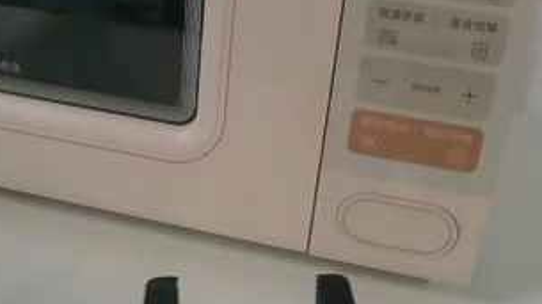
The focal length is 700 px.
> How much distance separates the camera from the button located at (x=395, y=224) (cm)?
About 33.8 cm.
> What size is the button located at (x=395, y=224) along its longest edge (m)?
About 0.058 m.
